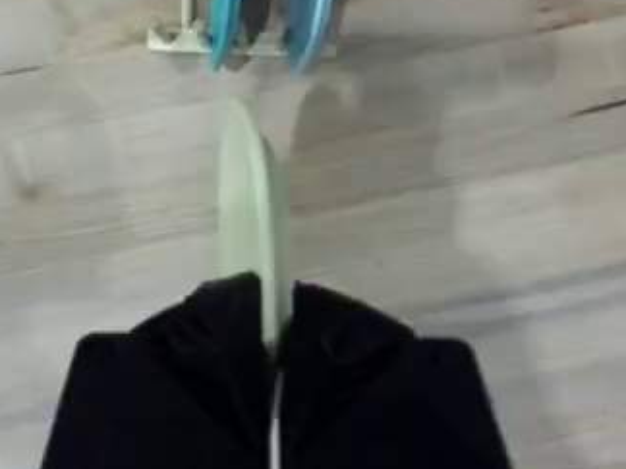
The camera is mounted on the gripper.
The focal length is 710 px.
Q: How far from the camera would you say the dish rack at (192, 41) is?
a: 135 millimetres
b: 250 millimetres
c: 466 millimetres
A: c
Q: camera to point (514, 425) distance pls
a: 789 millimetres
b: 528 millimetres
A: b
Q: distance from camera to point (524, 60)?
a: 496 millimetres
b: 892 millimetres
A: a
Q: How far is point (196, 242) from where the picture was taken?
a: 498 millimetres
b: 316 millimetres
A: a
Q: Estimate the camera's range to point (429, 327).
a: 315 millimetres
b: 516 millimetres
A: b
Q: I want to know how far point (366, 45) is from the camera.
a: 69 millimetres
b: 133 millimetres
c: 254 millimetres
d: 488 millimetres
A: d
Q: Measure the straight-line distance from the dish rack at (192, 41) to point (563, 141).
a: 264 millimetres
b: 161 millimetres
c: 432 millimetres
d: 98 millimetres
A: a
